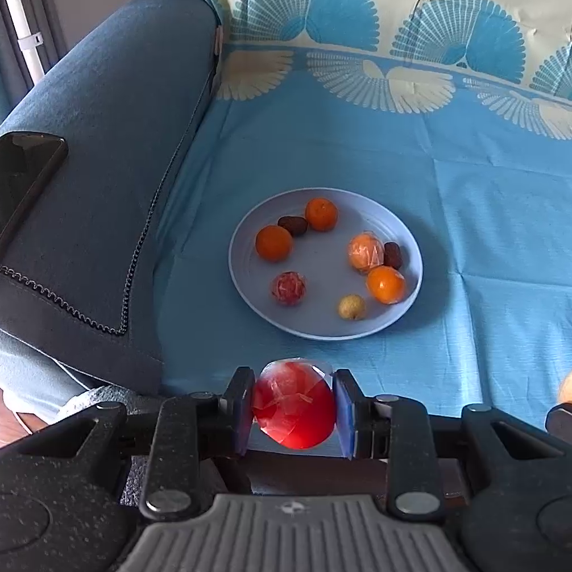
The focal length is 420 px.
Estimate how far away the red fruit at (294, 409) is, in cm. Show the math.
Real size ≈ 3.2 cm
Edges: (294, 359), (294, 450)
Size in pixels = 450 - 359 = 91 px
Distance from the camera = focal length * real size / size in pixels = 420 * 3.2 / 91 = 14.8 cm
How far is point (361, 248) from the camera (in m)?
0.426
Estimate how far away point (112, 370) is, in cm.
30.2
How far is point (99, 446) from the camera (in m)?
0.074
